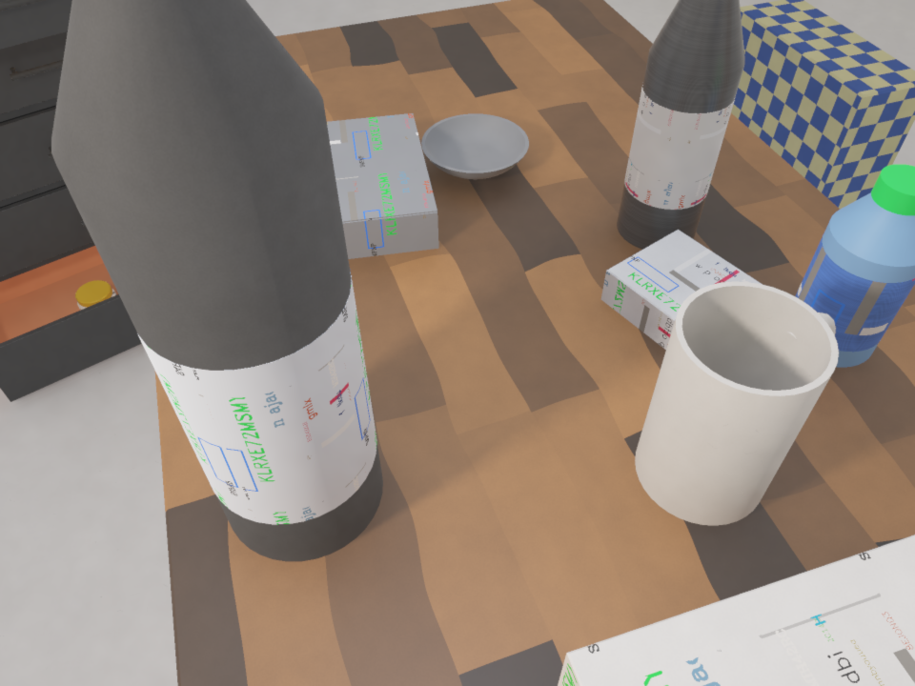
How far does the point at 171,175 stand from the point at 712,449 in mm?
266

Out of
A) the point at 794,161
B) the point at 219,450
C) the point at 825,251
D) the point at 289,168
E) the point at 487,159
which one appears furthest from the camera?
the point at 794,161

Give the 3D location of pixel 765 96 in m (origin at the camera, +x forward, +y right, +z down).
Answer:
(1.658, 0.697, -0.557)

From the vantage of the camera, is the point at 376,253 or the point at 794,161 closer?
the point at 376,253

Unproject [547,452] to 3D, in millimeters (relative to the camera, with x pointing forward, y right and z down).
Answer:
(430, 53, 64)

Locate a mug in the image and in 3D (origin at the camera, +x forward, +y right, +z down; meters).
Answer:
(721,421), at (0.335, 0.120, 0.036)

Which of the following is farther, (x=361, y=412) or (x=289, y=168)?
(x=361, y=412)

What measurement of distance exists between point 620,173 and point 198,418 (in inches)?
17.24

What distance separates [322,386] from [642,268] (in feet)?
0.90

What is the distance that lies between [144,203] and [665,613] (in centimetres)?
30.2

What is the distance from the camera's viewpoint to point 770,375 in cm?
38.8

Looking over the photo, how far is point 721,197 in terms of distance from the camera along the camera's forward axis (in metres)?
0.59

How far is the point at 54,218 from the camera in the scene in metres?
1.47

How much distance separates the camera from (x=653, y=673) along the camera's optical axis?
0.28 m

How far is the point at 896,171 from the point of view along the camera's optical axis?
1.332 feet

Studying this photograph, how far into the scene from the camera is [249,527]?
0.37 m

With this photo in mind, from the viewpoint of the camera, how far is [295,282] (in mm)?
257

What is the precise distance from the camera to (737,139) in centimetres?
65.3
